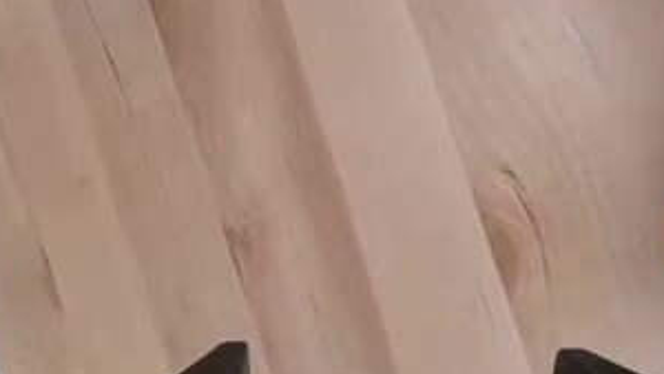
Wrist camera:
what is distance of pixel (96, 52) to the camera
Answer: about 289 millimeters
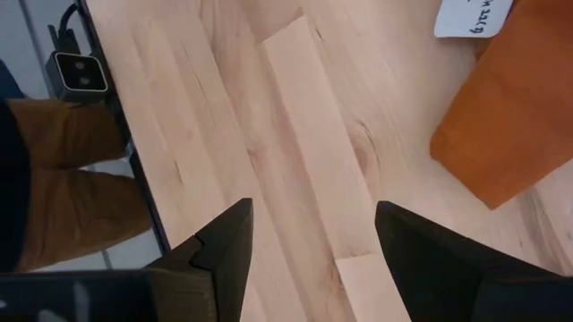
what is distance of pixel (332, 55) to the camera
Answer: about 216 millimeters
